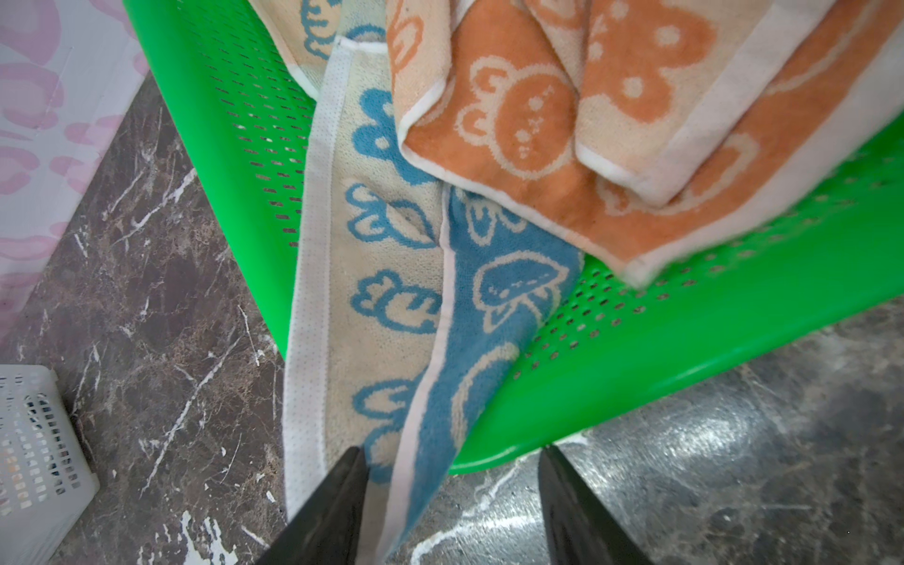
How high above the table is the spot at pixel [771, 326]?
92 mm.
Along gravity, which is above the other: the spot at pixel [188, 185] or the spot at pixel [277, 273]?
The spot at pixel [277, 273].
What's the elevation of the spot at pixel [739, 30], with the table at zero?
47 mm.
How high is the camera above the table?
192 mm.
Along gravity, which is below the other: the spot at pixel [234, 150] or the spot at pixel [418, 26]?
The spot at pixel [418, 26].
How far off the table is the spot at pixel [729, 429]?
0 mm.
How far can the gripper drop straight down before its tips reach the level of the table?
108 mm.
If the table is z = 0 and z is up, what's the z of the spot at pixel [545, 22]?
37 mm.
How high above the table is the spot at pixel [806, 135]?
59 mm.
